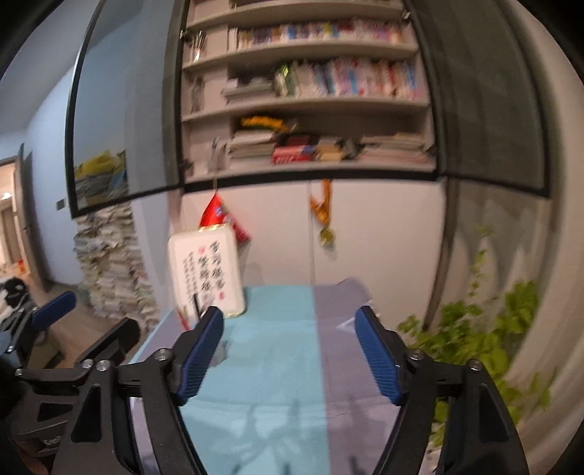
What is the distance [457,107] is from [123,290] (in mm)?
1946

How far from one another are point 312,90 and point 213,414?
1.094 metres

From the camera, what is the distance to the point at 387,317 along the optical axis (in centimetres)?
92.3

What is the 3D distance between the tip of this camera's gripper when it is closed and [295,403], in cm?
29.0

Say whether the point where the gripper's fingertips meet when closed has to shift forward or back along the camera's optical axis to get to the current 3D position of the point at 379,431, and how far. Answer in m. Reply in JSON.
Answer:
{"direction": "forward", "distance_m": 0.109}

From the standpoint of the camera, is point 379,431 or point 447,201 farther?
point 447,201

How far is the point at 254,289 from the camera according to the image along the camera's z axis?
0.708m

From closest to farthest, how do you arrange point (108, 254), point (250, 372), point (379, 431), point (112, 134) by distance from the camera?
point (379, 431) < point (250, 372) < point (112, 134) < point (108, 254)

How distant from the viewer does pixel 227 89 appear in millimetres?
696

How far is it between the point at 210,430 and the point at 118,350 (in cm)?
29.4

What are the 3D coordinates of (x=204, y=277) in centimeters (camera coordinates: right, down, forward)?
(-23.0, 7.4, 56.8)

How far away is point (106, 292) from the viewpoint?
45.68 inches

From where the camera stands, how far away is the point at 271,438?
0.250m

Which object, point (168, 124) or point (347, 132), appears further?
point (347, 132)

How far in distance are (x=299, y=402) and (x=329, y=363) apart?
109 mm

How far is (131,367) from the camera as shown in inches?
2.61

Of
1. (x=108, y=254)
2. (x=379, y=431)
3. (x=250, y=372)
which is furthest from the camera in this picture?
(x=108, y=254)

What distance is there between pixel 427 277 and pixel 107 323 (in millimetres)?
2059

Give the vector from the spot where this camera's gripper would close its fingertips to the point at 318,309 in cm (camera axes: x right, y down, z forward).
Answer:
(7.4, 12.4, 45.9)

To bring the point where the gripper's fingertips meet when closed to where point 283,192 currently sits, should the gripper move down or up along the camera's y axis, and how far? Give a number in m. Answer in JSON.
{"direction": "up", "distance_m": 0.242}

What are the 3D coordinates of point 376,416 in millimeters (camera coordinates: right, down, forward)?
(138, 266, 266)

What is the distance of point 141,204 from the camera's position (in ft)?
2.619

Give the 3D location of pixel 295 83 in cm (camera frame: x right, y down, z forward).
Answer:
(2.0, -71.0, 76.8)

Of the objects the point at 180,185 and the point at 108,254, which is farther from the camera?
the point at 108,254

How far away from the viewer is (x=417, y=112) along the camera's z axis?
2.395 feet

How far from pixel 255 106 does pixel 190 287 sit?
687mm

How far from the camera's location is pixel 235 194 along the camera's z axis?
80.8 centimetres
